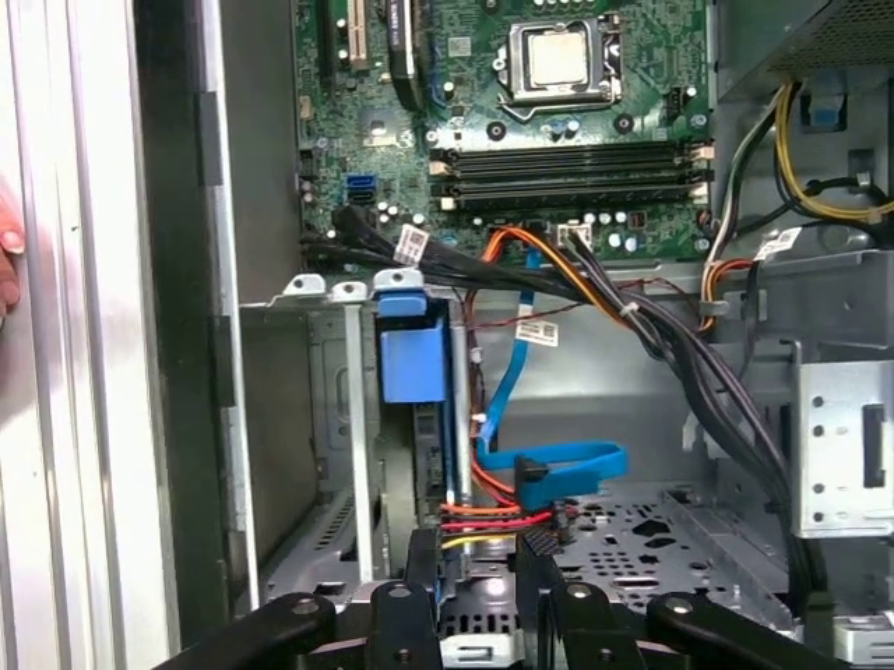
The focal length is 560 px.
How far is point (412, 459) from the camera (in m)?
0.208
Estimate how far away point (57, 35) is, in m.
0.364
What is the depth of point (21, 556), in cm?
38.5
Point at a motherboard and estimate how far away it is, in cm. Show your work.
Pixel: (457, 117)
Edge pixels: (299, 130), (710, 130)
Size in pixels = 710 - 299 = 411 px
Actual size ≈ 24.5 cm
Distance = focal length × actual size / size in pixels = 560 × 24.5 / 411 = 33.4 cm
